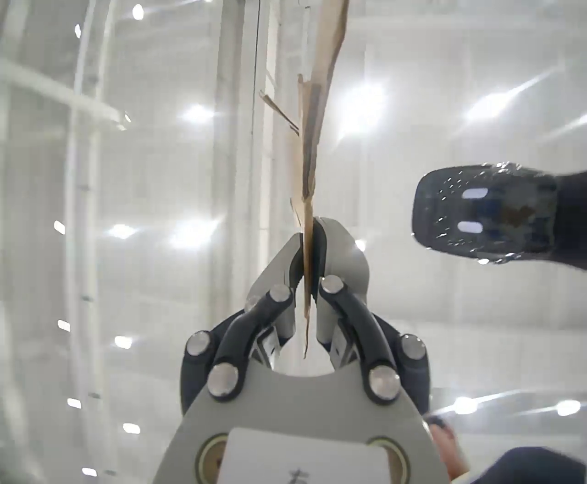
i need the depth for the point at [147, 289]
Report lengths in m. 3.895 meters.
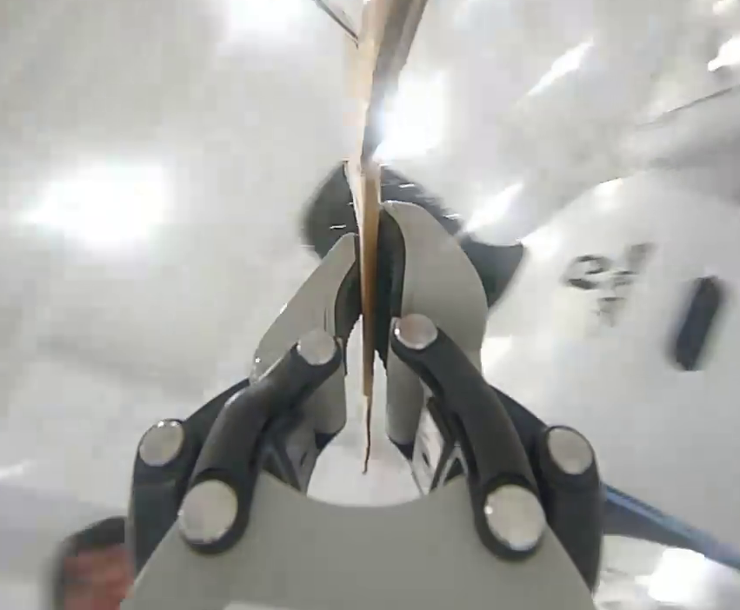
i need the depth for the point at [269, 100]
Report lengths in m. 3.145 meters.
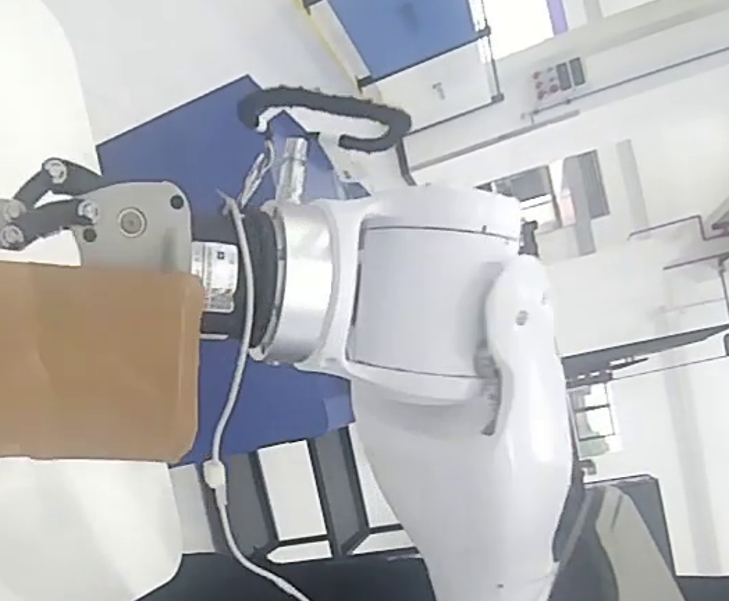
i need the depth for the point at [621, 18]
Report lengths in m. 5.844 meters.
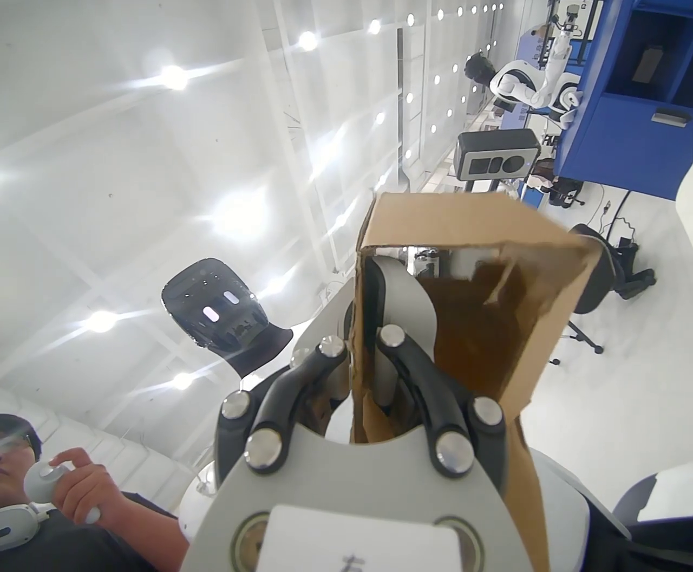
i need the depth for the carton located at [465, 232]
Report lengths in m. 0.105 meters.
